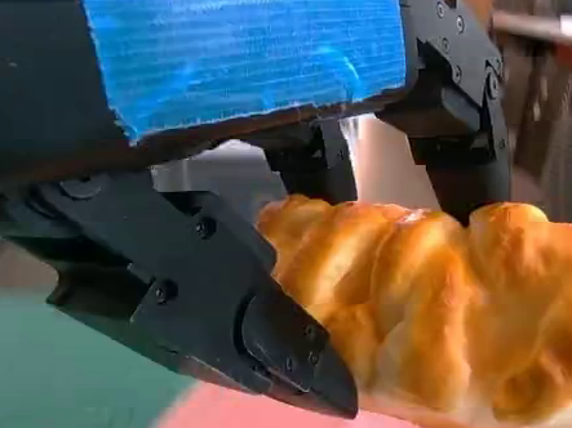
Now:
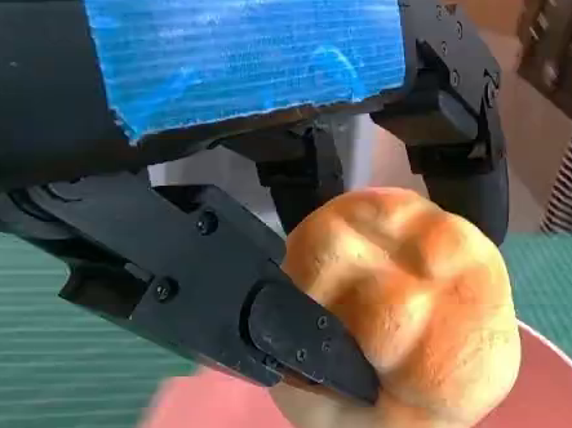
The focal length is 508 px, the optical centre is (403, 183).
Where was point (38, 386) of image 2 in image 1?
out of view
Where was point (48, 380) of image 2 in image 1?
out of view
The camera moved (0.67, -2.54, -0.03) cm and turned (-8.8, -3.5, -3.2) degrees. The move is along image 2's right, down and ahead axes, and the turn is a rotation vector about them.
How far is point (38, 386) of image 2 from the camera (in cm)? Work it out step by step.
In image 1: out of view, so can't triangulate
Estimated depth ≈ 30.5 cm
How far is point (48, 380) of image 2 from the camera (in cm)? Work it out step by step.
In image 1: out of view, so can't triangulate
Estimated depth ≈ 30.9 cm
